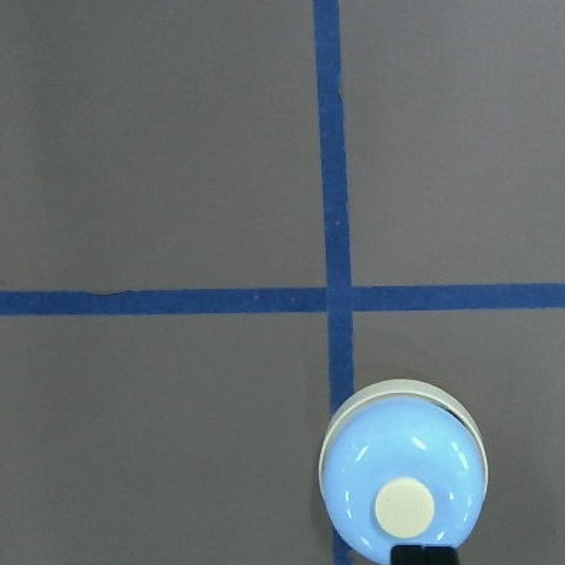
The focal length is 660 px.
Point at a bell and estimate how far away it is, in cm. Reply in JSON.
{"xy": [402, 483], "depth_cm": 21.9}
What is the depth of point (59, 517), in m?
0.271
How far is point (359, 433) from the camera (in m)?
0.235
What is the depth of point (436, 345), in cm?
25.9
